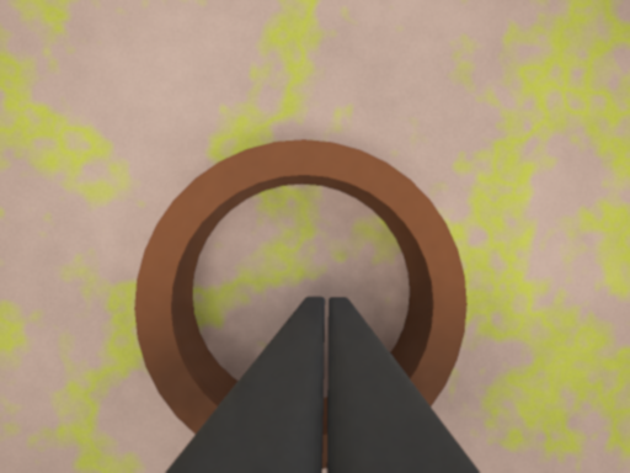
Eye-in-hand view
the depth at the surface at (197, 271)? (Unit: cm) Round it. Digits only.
13
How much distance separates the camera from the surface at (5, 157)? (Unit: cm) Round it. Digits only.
13
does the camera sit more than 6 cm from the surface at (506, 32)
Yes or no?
Yes.
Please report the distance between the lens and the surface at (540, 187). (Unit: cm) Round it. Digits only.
14
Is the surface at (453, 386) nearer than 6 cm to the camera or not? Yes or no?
No.
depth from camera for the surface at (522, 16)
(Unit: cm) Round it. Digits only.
14
